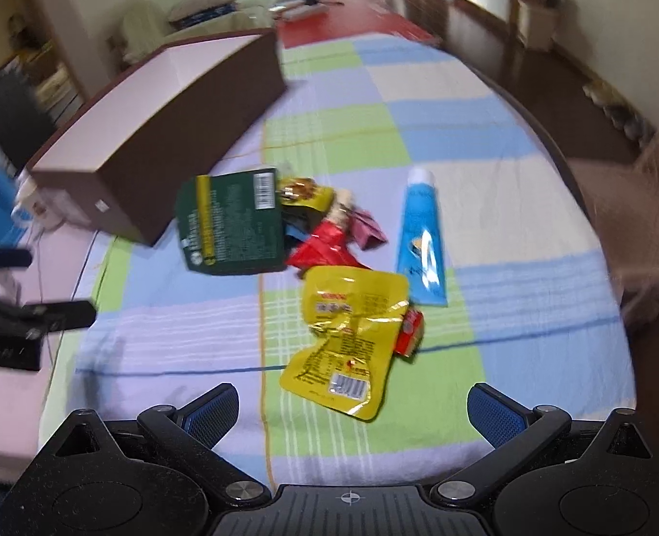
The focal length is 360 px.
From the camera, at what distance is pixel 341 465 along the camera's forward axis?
0.226m

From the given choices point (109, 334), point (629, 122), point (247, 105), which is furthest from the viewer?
point (629, 122)

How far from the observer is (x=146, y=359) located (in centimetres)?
29.9

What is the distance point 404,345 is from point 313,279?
0.086 m

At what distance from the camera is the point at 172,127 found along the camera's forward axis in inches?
13.98

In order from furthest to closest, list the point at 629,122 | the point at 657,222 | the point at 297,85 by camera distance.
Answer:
the point at 629,122, the point at 657,222, the point at 297,85

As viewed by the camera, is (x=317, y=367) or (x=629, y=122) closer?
(x=317, y=367)

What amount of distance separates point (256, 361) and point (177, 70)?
1.926ft

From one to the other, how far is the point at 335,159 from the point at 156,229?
222 millimetres

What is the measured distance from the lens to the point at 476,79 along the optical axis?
1.604ft

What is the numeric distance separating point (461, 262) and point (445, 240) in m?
0.027

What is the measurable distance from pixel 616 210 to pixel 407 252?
77.9 cm

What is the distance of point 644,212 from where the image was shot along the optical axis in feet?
2.241

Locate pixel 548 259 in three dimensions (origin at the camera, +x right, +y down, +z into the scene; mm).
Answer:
(202, -11, 291)

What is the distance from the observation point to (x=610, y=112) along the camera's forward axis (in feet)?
5.125

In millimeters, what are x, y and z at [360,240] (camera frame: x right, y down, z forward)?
(27, -25, 324)

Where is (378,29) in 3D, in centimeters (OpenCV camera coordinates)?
(13.0, -70.9, 89.4)

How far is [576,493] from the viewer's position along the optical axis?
0.043 meters

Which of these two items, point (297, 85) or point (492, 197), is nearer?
point (492, 197)

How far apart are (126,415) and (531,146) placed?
20.86 inches

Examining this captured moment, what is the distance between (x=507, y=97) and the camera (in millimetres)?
460

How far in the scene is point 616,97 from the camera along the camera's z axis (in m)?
1.606

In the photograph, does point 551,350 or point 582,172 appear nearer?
point 551,350
